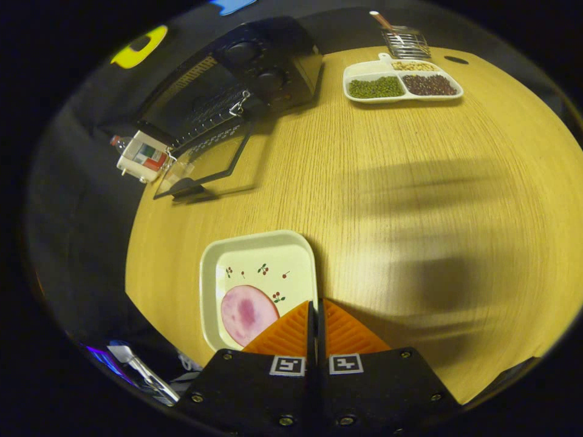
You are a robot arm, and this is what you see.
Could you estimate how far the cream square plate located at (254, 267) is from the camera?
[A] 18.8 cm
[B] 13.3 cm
[A] 18.8 cm
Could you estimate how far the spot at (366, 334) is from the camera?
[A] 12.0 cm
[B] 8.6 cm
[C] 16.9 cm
[B] 8.6 cm
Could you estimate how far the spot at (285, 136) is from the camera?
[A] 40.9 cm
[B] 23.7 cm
[B] 23.7 cm
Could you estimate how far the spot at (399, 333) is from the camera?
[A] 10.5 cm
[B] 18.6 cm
[A] 10.5 cm
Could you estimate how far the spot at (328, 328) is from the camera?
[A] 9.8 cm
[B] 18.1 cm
[A] 9.8 cm
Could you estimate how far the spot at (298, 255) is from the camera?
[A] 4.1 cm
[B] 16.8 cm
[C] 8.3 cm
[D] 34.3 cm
[B] 16.8 cm
